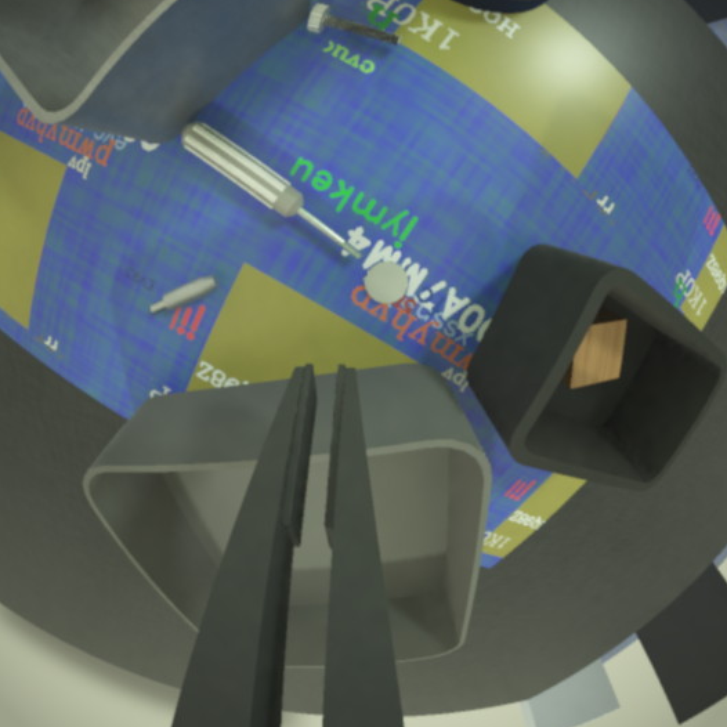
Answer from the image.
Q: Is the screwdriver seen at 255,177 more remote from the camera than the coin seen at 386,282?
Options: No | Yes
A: No
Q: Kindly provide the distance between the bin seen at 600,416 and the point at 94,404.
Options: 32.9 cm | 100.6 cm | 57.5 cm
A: 32.9 cm
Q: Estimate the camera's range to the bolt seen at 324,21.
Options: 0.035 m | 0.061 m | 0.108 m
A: 0.108 m
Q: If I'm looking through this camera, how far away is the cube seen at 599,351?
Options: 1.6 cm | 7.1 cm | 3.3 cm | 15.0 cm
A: 15.0 cm
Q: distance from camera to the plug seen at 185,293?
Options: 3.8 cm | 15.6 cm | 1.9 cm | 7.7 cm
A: 15.6 cm
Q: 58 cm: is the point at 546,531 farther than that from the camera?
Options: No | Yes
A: No
